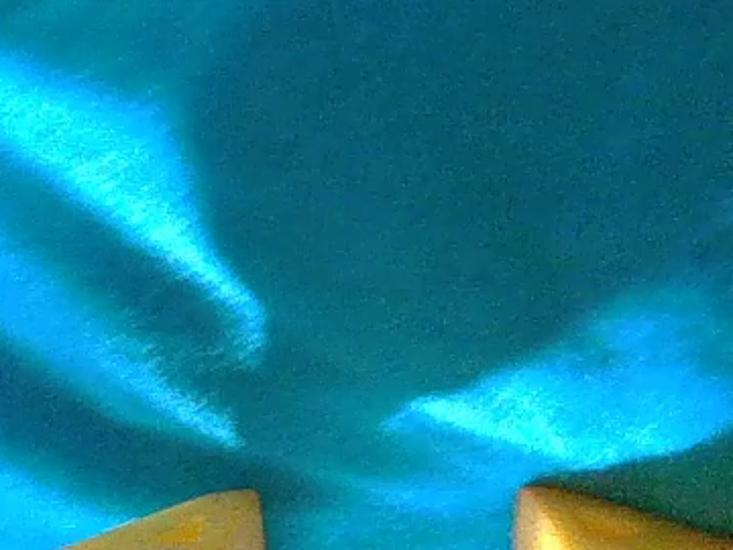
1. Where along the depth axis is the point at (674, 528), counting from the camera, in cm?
It's 7.9 cm away.
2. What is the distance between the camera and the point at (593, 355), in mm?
72 mm, roughly.
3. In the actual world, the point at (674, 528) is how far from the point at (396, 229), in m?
The distance is about 0.041 m.
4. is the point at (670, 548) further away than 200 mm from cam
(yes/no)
No.
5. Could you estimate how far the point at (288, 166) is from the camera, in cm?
7.0 cm.
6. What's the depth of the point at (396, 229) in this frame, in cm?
The point at (396, 229) sits about 7.1 cm away.
